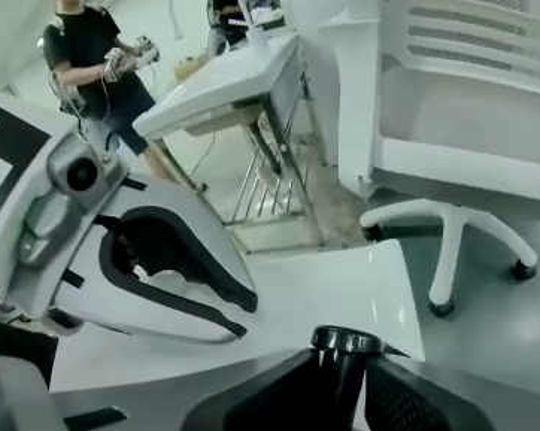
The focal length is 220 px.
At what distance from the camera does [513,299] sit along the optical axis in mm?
351

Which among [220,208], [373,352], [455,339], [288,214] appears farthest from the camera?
[220,208]

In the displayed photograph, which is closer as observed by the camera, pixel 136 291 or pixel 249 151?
pixel 136 291

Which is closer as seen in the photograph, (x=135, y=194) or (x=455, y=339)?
(x=135, y=194)

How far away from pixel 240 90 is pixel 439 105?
1.623 ft

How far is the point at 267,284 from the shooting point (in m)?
0.160

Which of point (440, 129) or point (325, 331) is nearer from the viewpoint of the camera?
point (325, 331)

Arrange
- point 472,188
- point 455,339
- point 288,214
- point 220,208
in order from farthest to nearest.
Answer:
point 220,208, point 288,214, point 455,339, point 472,188

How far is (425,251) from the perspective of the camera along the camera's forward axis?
0.546m

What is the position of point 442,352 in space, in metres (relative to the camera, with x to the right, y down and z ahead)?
(0.400, 0.336, 0.379)

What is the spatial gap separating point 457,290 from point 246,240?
1.174 metres

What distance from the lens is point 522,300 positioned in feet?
1.096

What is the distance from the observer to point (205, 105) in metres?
0.635

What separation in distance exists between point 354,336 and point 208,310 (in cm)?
7.6

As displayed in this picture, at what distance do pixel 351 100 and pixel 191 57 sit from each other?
3328 mm

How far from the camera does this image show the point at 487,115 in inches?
6.75

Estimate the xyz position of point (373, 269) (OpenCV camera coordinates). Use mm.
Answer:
(67, 35, 134)

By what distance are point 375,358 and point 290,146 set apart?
731mm

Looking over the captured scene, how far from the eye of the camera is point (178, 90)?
2.786 ft

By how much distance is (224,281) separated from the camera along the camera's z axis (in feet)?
0.409

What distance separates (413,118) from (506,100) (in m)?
0.113

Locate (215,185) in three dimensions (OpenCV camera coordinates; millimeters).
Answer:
(-446, -244, 1933)

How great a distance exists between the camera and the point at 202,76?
0.841 m
